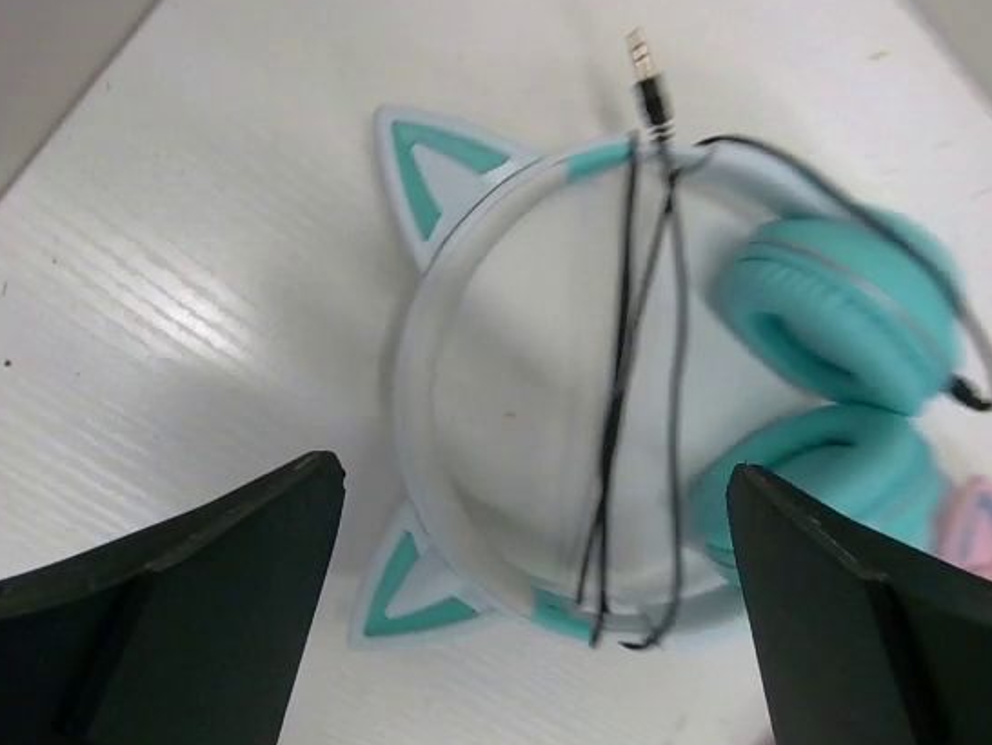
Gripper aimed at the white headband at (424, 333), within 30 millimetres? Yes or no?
no

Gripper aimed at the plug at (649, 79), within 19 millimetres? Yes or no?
no

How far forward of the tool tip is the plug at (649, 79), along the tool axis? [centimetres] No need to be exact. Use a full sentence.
For the fingertips to be even with the plug at (649, 79), the arm must advance 18 centimetres.

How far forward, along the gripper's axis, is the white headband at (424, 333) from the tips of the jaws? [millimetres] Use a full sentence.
In the gripper's forward direction, the gap from the tips to the white headband at (424, 333) measures 96 millimetres.

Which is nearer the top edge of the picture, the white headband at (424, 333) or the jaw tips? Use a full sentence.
The white headband at (424, 333) is closer to the top edge than the jaw tips.

